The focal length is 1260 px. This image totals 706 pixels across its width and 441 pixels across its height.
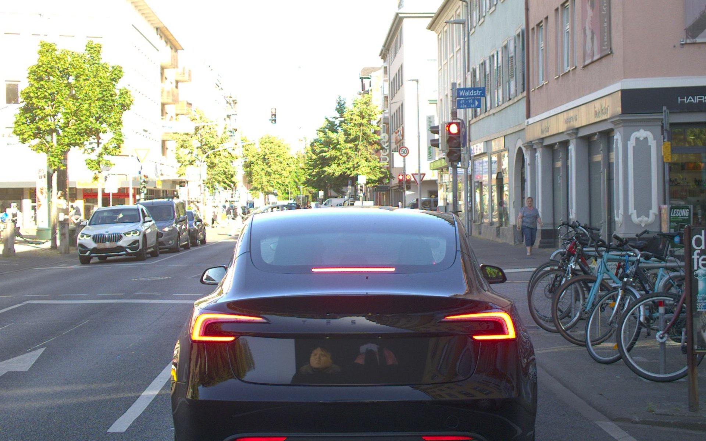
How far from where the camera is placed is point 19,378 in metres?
10.8

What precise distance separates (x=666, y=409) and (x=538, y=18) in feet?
103

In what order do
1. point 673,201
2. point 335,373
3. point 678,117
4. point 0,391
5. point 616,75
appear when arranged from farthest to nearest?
point 616,75
point 673,201
point 678,117
point 0,391
point 335,373

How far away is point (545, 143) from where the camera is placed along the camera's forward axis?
38.6m

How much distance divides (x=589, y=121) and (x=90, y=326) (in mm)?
19227

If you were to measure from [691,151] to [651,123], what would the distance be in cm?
106

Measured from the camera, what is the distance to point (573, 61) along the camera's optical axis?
3433 centimetres

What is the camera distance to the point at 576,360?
11550 millimetres

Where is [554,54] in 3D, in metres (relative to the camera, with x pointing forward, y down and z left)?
(37.99, -4.84, -6.16)

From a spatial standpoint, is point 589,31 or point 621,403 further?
point 589,31

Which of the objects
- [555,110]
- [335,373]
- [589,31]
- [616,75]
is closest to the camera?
[335,373]

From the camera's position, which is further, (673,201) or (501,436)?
(673,201)

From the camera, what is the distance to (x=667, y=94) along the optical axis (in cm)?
2690

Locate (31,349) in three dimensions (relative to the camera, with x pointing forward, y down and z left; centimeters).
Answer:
(1320, 139, 335)

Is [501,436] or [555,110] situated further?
[555,110]

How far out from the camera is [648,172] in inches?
1066

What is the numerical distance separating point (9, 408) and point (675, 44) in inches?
818

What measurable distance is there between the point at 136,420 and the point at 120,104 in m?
44.4

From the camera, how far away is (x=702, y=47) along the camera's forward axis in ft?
87.8

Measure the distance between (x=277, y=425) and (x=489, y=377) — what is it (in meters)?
1.02

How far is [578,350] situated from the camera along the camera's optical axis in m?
12.3

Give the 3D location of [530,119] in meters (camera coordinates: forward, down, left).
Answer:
(41.56, -3.15, -5.95)

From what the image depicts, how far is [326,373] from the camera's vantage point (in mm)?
5703
